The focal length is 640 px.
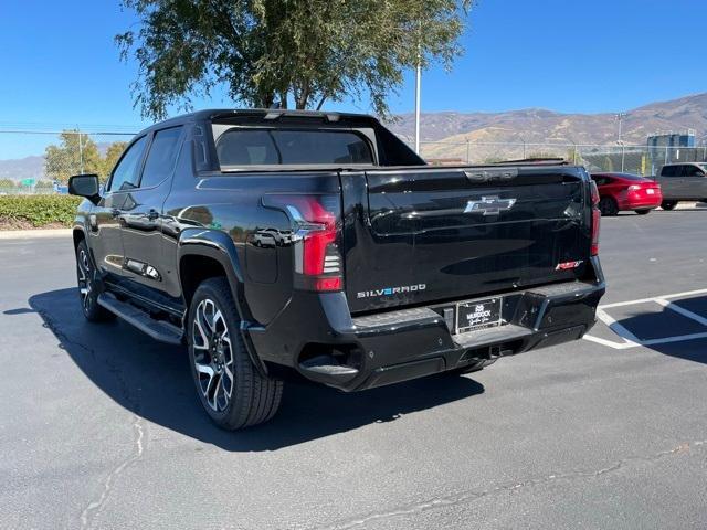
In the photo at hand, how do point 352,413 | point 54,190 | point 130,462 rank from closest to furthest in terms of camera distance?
point 130,462 < point 352,413 < point 54,190

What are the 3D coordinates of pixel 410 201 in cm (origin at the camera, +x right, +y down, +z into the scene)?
(30, -34, 344)

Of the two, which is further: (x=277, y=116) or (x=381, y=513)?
(x=277, y=116)

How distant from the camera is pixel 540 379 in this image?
16.5 ft

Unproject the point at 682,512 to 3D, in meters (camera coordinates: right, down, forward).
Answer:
(1.55, 1.17, 3.04)

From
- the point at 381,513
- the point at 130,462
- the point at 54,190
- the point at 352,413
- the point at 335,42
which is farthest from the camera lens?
the point at 54,190

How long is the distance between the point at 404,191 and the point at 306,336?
3.02ft

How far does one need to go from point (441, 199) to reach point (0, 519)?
273cm

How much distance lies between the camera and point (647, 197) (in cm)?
2091

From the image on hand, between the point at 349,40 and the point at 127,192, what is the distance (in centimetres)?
834

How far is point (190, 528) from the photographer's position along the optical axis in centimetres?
298

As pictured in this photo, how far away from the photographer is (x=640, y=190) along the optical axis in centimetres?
2073

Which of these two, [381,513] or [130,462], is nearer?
[381,513]

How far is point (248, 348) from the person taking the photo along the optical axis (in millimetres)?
3639

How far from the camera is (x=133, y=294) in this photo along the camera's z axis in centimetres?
556

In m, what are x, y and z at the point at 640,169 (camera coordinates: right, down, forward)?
(17.24, -5.75, 38.78)

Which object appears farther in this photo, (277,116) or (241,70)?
(241,70)

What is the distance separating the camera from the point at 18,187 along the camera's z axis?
29.8 meters

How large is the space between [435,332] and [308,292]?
733 millimetres

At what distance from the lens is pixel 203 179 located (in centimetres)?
429

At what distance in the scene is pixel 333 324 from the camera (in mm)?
3188

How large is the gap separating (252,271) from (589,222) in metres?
2.24

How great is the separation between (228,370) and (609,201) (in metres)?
19.7
